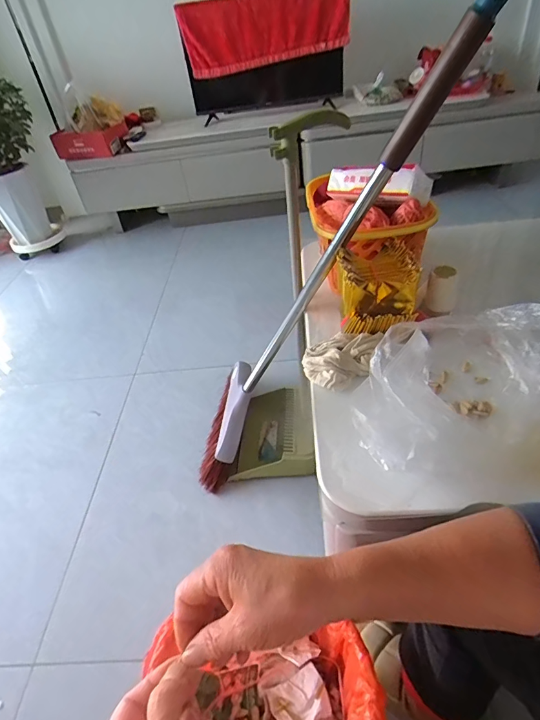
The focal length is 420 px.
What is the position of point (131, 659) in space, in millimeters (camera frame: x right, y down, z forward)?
(-254, 548, 770)

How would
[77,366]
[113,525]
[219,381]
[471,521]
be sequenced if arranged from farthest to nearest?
[77,366] → [219,381] → [113,525] → [471,521]

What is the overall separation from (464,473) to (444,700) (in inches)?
13.67

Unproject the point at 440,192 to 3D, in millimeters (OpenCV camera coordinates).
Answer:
(1028, -1008, 2528)

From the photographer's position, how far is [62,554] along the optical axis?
947 mm

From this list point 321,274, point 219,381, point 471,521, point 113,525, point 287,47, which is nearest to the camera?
point 471,521

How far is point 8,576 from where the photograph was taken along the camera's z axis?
3.007ft

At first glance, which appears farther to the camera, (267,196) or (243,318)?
(267,196)

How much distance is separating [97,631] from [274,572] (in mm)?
739

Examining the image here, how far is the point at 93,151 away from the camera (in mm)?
2157

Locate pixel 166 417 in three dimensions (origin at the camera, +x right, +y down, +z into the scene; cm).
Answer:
(-30.4, 16.9, 124.2)

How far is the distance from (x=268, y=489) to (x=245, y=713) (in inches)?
17.78

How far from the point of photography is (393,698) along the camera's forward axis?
0.662m

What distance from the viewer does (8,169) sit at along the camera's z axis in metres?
2.060

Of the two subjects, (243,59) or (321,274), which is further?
(243,59)

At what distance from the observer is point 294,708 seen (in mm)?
555

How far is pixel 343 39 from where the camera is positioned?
2048 mm

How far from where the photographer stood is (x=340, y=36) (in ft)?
6.744

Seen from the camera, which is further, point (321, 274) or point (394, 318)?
point (321, 274)

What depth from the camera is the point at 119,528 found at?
99.0cm

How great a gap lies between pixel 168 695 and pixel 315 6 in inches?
95.82

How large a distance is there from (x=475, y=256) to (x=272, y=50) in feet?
6.015

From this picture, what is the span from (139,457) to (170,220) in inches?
66.67
